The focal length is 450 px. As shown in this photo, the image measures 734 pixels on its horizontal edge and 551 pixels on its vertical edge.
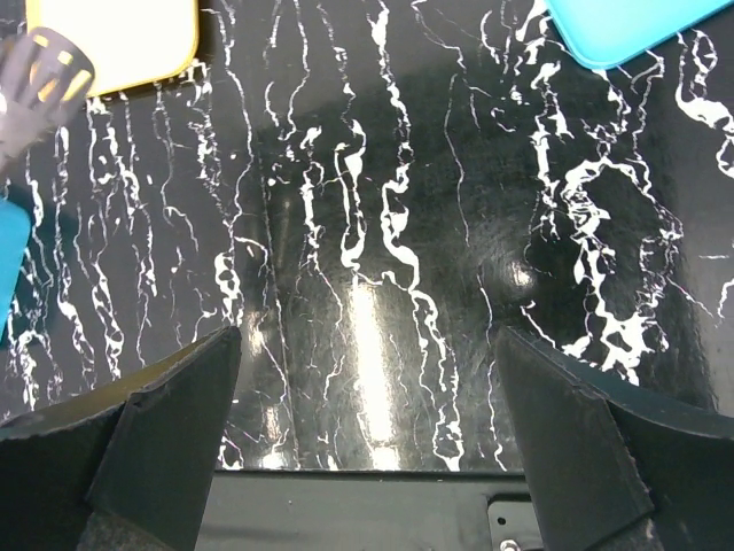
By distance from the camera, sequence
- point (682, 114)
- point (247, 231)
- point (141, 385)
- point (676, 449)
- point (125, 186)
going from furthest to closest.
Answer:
point (125, 186) > point (247, 231) > point (682, 114) > point (141, 385) > point (676, 449)

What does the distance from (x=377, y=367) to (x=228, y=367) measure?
0.786 feet

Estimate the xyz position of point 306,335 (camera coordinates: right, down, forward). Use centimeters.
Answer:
(-5.6, 4.8, 39.1)

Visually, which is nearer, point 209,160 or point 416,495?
point 416,495

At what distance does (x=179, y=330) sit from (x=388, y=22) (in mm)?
336

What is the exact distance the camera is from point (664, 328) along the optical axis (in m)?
0.298

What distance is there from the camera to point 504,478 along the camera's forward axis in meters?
0.337

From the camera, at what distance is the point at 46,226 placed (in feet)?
1.644

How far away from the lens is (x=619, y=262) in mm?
306

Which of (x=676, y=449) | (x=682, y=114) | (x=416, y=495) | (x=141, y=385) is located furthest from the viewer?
(x=416, y=495)

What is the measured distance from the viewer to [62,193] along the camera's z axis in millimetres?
491

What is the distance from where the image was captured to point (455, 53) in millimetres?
341

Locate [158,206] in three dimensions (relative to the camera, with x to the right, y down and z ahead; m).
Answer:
(-0.212, -0.074, 0.444)

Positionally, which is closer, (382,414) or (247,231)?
(382,414)

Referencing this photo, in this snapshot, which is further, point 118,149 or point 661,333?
point 118,149

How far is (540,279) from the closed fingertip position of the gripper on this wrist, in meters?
0.216

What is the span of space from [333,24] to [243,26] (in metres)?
0.091

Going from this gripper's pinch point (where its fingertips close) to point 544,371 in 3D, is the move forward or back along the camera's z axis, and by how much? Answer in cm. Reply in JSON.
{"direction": "back", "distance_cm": 4.2}

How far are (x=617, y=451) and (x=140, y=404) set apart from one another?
8.8 cm

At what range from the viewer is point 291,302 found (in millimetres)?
395

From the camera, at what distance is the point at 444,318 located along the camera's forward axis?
13.74 inches

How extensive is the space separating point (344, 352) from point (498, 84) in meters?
0.242

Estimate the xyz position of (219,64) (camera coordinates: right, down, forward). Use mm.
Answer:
(-142, -201, 416)

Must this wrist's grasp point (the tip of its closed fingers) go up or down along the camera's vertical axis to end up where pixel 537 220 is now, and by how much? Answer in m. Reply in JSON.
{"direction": "up", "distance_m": 0.062}

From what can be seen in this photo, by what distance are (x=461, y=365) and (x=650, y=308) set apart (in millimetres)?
136

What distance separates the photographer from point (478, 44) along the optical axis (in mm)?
335

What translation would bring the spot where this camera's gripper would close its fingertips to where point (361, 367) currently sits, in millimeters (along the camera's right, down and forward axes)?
(-6, 53, 225)
